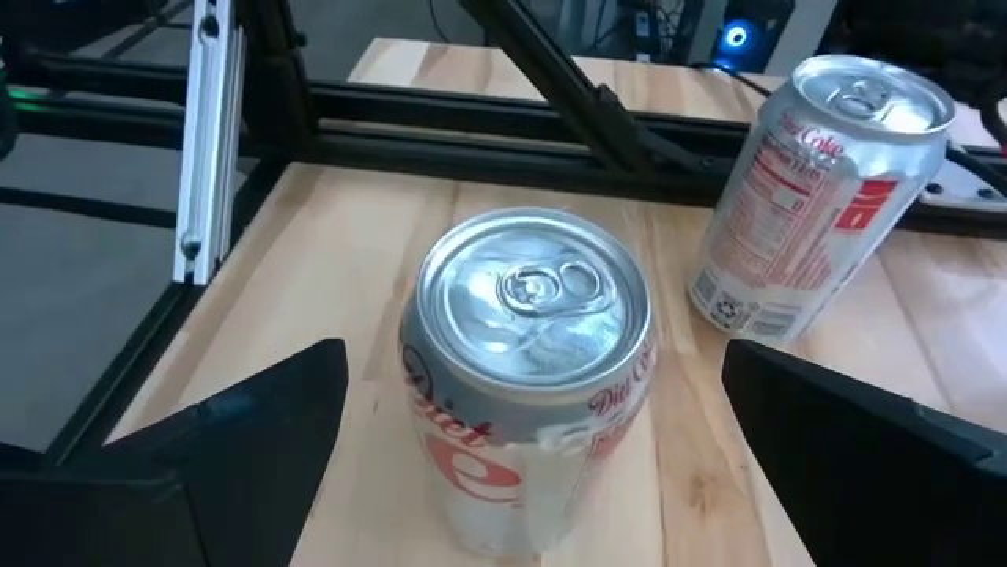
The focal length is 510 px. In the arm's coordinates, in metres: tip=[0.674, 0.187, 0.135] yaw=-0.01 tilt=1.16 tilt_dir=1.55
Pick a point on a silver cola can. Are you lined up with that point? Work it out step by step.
Silver cola can: pixel (527, 370)
Where the gripper would land if it went straight down: (549, 366)
Error right in the image: about -0.005 m
Error up in the image: about -0.003 m
Image right, in the arm's axes = (cos(yaw), sin(yaw)) = (cos(-0.01), sin(-0.01)) = (1.000, -0.010)
Image up, in the arm's axes = (-sin(yaw), cos(yaw)) = (0.010, 1.000)
Move = error right * image right + error up * image up = -0.005 * (1.000, -0.010) + (-0.003) * (0.010, 1.000) = (-0.005, -0.003) m
New position = tip + move = (0.674, 0.187) + (-0.005, -0.003) = (0.669, 0.184) m
Distance to move = sqrt((-0.005)^2 + (-0.003)^2) = 0.006 m
Lined up (within 0.02 m)? 0.006 < 0.02, so yes
